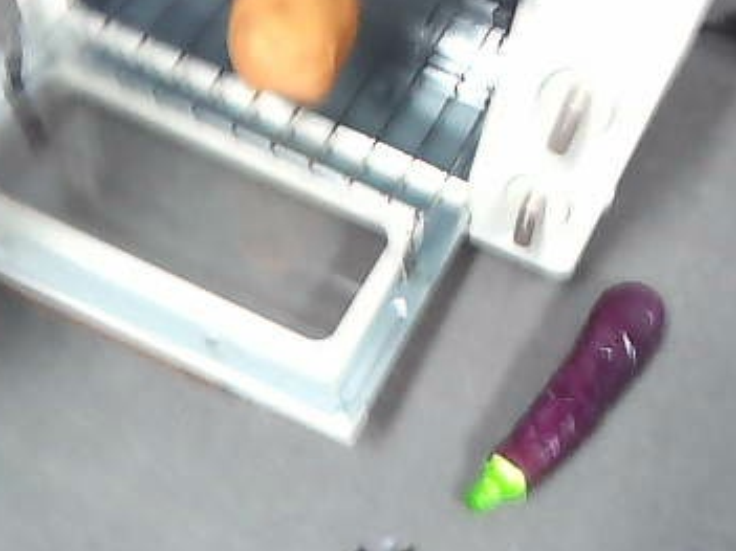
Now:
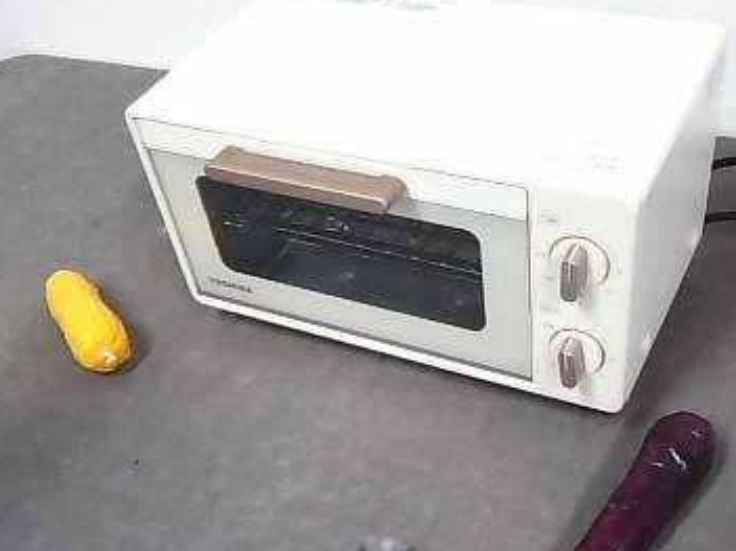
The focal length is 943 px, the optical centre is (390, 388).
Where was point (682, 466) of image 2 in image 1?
[632, 353]
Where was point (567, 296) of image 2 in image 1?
[555, 147]
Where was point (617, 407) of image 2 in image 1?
[564, 268]
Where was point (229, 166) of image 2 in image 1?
out of view
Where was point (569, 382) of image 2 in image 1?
[522, 240]
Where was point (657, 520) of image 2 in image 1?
[597, 414]
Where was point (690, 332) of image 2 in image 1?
[643, 170]
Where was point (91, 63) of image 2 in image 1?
out of view
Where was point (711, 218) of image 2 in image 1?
hidden
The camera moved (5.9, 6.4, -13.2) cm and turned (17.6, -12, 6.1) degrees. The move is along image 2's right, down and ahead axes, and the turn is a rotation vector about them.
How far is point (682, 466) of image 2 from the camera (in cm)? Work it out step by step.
In image 1: (632, 353)
Lens distortion: small
Without the rotation = (632, 353) rotated by (-17.6, 12, -6.1) degrees = (882, 618)
Disparity in x = 882 - 682 = 200 px
Pixels from centre = 882 - 390 = 492 px
Depth = (focal length * move right - pixels from centre * move ahead) / disparity = (943 * 5.9 - 492 * (-13.2)) / 200 = (5563.7 - (-6494.4)) / 200 = 12058.1 / 200 = 60.3 cm
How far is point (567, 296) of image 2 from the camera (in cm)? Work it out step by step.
In image 1: (555, 147)
Lens distortion: small
Without the rotation = (555, 147) rotated by (-17.6, 12, -6.1) degrees = (749, 410)
Disparity in x = 749 - 567 = 182 px
Pixels from centre = 749 - 390 = 359 px
Depth = (focal length * move right - pixels from centre * move ahead) / disparity = (943 * 5.9 - 359 * (-13.2)) / 182 = (5563.7 - (-4738.8)) / 182 = 10302.5 / 182 = 56.6 cm
